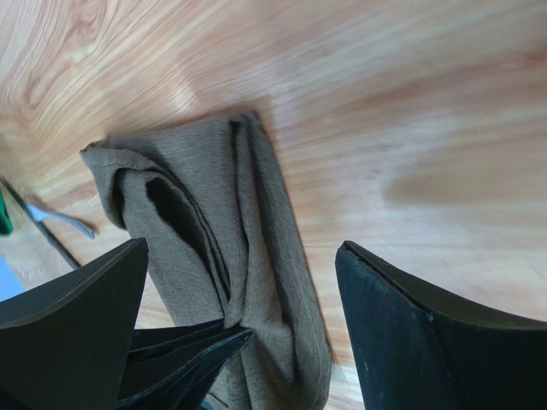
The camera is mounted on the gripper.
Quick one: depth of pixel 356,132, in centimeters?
about 15.6 cm

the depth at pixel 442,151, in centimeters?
about 14.2 cm

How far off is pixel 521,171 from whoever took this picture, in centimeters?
about 13.1 cm

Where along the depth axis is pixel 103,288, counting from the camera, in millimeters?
about 100 mm

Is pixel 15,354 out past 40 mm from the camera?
yes

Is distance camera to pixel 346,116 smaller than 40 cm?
yes

